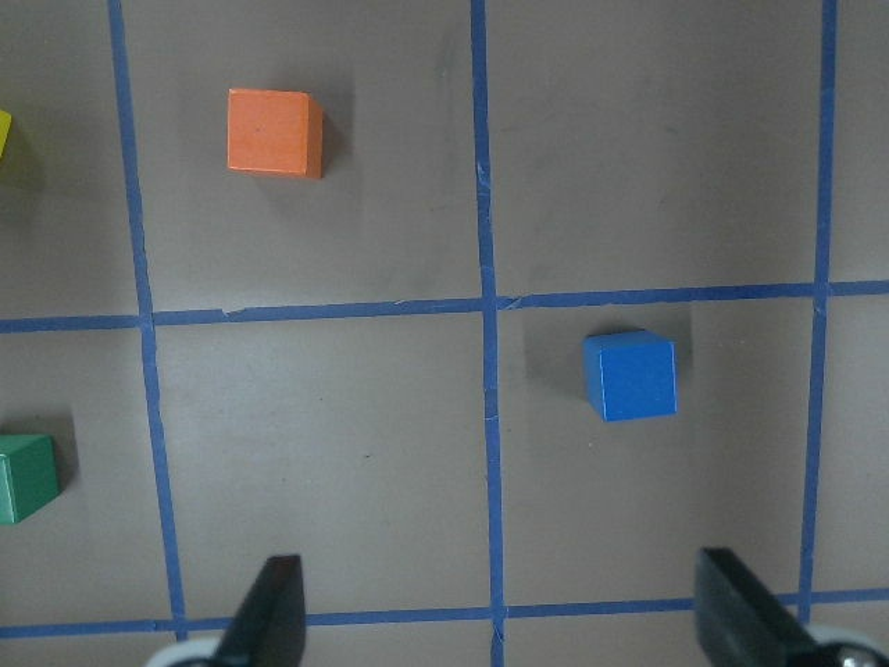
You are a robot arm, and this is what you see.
Query: If a wiper moved rightward across the whole photo, which would it pass later, the green block seen at (29,482) or the blue block seen at (631,367)?
Result: The blue block.
Query: To centre the blue block seen at (631,367) by trimming the frame, which side should I trim, left or right?
Result: Left.
Query: Turn this photo upside down. Is the gripper then to the right or left of the green block seen at (29,482)?
Result: Left.
